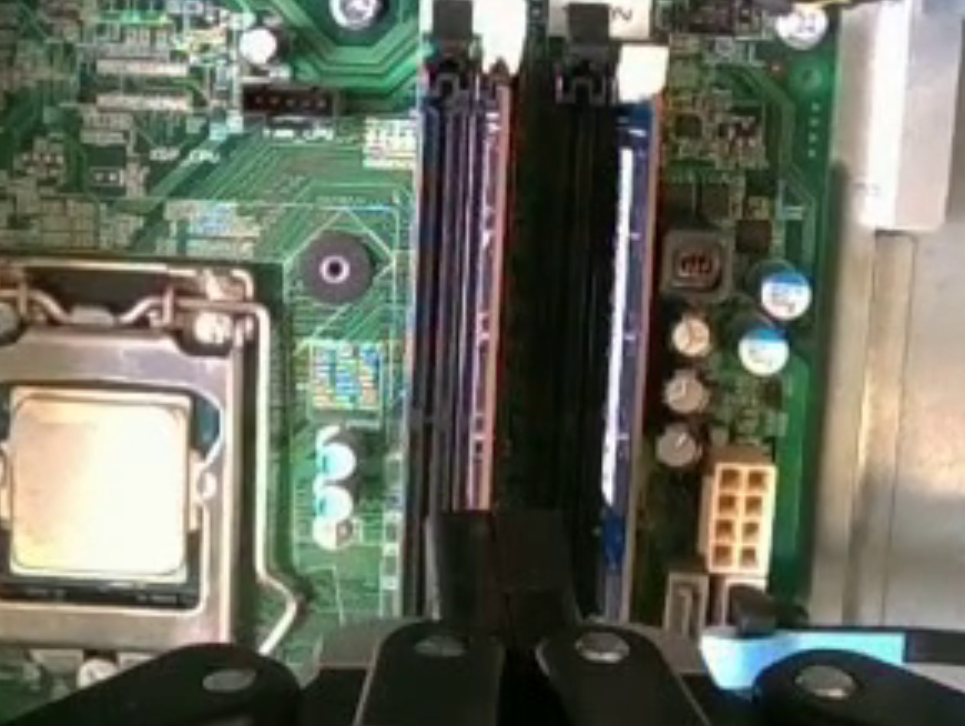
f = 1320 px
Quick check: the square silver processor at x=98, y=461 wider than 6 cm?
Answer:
Nope
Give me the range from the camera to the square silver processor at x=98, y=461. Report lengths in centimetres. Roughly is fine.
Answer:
22
